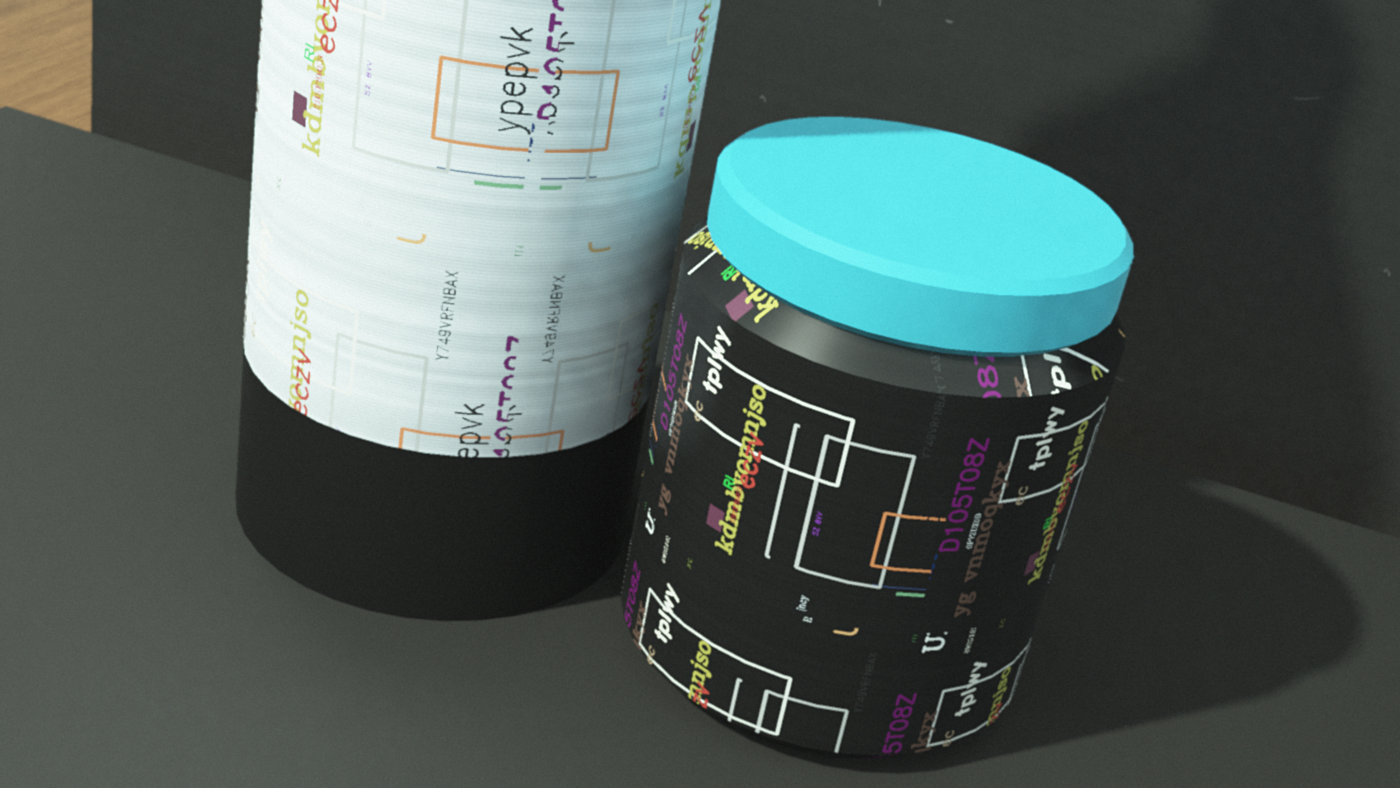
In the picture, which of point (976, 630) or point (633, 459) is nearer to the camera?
point (976, 630)

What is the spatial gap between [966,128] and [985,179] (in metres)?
0.19

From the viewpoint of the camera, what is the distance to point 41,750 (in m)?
0.31

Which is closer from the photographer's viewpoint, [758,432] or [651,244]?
[758,432]

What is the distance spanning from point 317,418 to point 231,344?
0.12 m

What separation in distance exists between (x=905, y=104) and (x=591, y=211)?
0.725 ft

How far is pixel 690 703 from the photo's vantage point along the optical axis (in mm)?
355

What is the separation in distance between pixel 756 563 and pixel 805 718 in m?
0.03

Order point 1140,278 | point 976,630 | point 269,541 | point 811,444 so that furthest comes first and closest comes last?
point 1140,278
point 269,541
point 976,630
point 811,444

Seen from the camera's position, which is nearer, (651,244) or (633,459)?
(651,244)

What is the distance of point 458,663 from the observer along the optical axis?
0.35 meters

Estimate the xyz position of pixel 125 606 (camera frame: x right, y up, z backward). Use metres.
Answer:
(-0.115, -0.042, -0.352)

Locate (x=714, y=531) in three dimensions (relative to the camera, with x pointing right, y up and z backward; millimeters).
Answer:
(3, -26, -331)

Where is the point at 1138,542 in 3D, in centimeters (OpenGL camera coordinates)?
(11.0, -3.7, -44.3)

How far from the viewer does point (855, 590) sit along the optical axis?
0.32 metres

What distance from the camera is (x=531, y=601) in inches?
14.64

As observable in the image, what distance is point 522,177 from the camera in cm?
32.0

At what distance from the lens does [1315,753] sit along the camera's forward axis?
1.236ft

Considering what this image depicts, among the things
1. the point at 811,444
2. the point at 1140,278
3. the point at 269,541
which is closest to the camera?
the point at 811,444

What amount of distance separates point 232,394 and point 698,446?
15.3cm

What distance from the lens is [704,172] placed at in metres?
0.56

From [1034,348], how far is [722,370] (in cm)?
5.6

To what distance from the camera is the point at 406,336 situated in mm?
334
